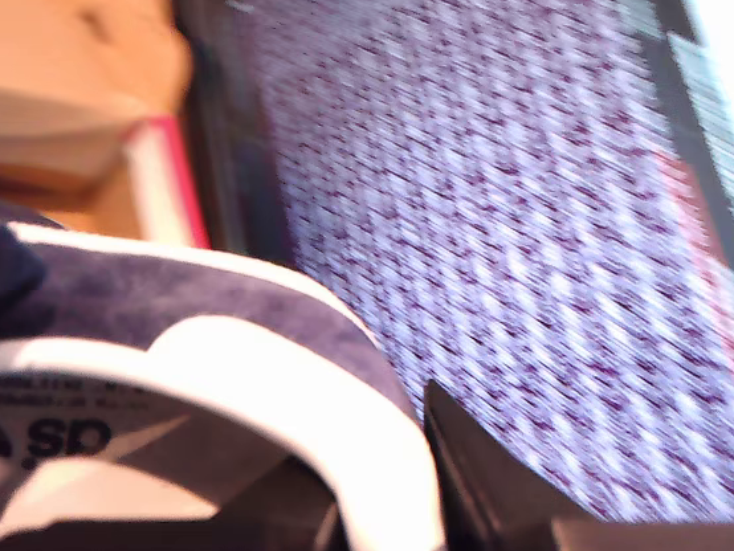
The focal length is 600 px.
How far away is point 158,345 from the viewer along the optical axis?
80 mm

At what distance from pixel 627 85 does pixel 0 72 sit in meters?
0.284

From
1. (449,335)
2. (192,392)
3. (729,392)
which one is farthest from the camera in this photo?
(449,335)

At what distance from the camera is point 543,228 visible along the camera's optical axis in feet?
0.771

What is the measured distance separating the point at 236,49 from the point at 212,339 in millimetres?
300

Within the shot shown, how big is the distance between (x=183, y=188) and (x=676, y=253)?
0.253 meters

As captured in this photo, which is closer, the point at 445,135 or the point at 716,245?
the point at 716,245

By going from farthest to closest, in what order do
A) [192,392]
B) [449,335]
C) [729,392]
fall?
[449,335] > [729,392] > [192,392]

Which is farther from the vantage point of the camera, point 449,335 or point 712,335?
point 449,335

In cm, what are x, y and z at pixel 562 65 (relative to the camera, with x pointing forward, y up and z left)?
(23.5, 8.3, -7.7)

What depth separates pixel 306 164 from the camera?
309 millimetres

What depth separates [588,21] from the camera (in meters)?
0.228

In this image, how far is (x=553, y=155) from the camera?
0.234 meters

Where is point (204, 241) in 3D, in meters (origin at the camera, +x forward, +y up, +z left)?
(0.341, 0.019, 0.091)

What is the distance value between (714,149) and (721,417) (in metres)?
0.091

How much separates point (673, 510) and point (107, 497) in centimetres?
18.2

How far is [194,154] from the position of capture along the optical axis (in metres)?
0.355

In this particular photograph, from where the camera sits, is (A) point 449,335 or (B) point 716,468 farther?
(A) point 449,335

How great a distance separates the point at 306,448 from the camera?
0.265 feet

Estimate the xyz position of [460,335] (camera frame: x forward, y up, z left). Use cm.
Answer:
(25.4, -2.6, -4.0)

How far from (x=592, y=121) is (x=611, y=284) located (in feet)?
0.205

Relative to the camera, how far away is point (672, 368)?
0.206m

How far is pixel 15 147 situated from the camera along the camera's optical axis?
0.322 metres
